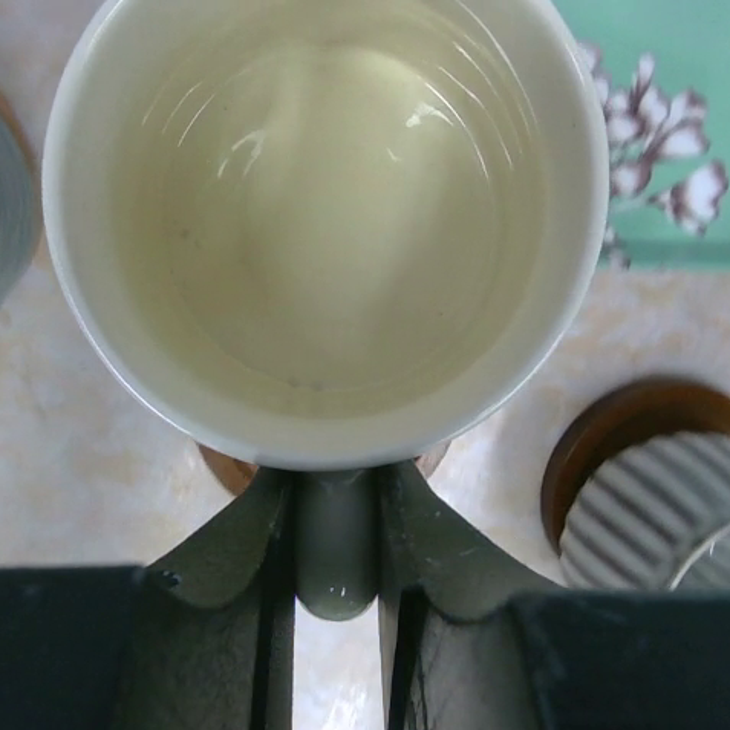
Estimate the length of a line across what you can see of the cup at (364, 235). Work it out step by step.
Actual size ≈ 8.9 cm
Edges: (49, 235), (600, 235)
Size in pixels = 600 - 49 = 551 px
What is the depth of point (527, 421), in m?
0.294
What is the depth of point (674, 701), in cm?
3.2
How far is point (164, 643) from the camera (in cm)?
4.5
